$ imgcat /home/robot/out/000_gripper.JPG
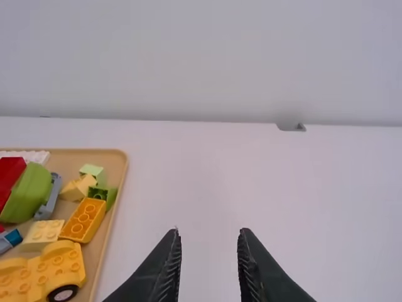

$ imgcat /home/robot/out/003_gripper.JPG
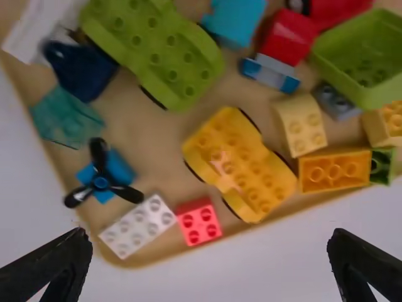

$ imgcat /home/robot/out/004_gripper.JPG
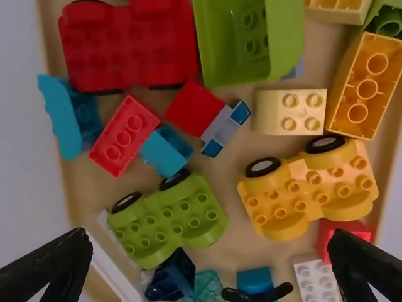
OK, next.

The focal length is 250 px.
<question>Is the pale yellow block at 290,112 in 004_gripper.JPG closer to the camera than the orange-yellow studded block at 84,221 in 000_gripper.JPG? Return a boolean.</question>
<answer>True</answer>
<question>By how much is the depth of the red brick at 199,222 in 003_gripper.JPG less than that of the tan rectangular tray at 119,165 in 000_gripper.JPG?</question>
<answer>9.0 in.</answer>
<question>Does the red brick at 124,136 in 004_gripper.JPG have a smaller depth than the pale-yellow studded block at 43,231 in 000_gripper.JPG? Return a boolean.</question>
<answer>True</answer>
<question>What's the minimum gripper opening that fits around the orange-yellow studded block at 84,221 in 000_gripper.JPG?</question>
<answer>1.5 in.</answer>
